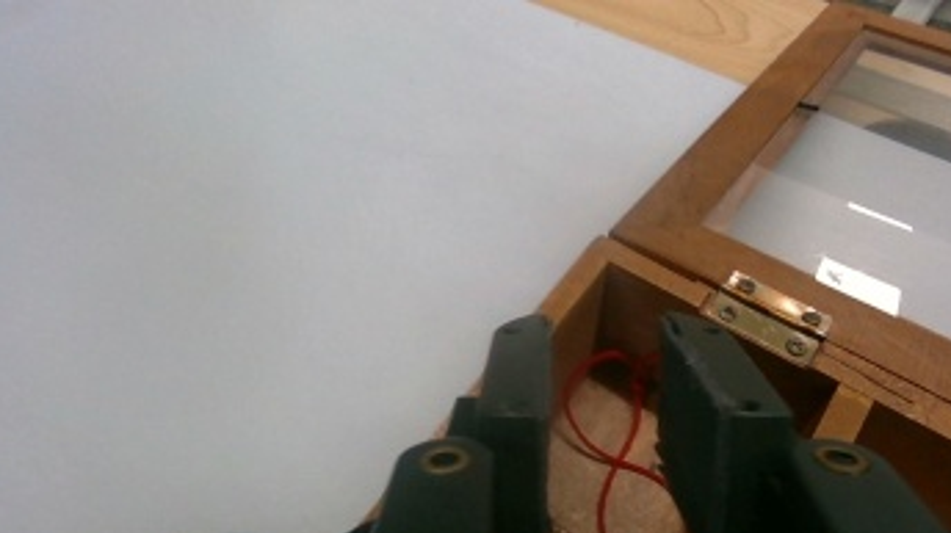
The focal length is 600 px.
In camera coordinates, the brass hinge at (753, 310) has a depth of 13.1 centimeters.
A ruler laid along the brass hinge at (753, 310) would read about 2.5 centimeters.
